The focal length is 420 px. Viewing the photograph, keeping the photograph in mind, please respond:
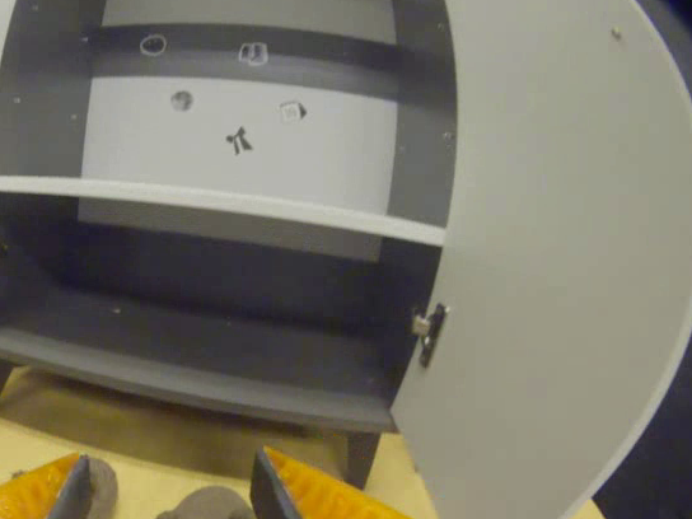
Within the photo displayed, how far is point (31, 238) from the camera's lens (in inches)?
15.74

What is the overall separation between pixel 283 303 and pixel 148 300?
0.684 ft

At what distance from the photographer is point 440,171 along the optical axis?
0.428 metres

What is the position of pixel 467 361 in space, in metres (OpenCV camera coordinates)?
(0.097, 0.080, 0.290)

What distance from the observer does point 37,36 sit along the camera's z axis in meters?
0.327

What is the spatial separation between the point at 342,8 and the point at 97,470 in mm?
775

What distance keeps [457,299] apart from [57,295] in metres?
0.531

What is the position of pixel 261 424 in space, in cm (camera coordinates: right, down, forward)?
(-10.0, 25.0, 50.1)

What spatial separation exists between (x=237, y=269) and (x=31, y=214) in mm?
315

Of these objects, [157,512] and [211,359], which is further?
[211,359]

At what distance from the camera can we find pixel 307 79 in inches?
22.77

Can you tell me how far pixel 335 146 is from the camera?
1.984ft

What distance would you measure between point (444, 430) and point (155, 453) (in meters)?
0.316

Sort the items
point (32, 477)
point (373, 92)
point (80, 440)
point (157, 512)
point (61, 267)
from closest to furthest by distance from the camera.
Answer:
point (32, 477)
point (157, 512)
point (80, 440)
point (61, 267)
point (373, 92)

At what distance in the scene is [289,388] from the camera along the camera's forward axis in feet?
1.298

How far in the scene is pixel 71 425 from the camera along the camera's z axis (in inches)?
14.17

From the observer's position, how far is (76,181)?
31.0cm

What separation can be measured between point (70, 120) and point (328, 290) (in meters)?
0.491

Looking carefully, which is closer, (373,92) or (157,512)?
(157,512)

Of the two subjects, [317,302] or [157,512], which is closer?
[157,512]

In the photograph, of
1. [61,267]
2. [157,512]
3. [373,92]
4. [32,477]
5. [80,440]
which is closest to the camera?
[32,477]

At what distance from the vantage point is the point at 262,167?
1.945 feet

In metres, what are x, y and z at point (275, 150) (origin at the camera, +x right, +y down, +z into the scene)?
(-0.095, -0.185, 0.591)
